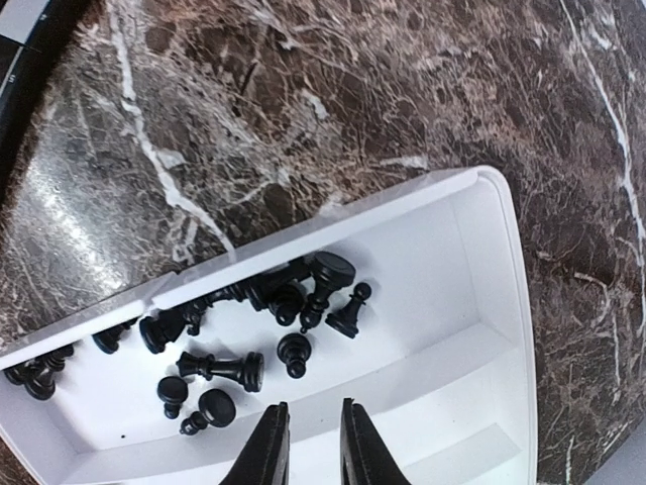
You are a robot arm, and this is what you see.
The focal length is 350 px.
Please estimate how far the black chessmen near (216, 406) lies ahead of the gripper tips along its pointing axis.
3.7 cm more.
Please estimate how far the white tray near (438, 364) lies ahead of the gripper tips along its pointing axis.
4.8 cm more.
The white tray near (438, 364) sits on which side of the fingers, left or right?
Pretty sure it's right.
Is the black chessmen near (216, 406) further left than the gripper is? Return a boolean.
true
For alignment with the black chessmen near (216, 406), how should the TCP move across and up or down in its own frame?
The gripper should go 4.6 cm left and 4.5 cm down.
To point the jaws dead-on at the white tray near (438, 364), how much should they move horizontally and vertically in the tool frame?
To line the gripper up with the white tray near (438, 364) in its own frame, it should move 5.8 cm right and 2.8 cm down.
